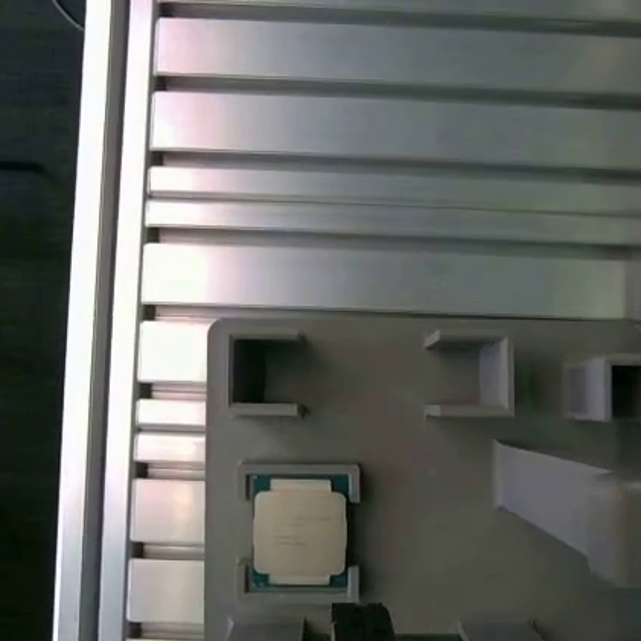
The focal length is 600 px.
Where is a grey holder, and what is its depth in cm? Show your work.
Pixel: (640, 529)
Endpoints: (591, 567), (609, 473)
Span in pixels = √((609 − 591)² + (567 − 473)²) = 96 px
Actual span ≈ 2.7 cm
Depth = focal length × actual span / span in pixels = 600 × 2.7 / 96 = 16.9 cm
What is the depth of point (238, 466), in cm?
29.3
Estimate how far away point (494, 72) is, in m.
0.31
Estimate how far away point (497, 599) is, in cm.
29.3
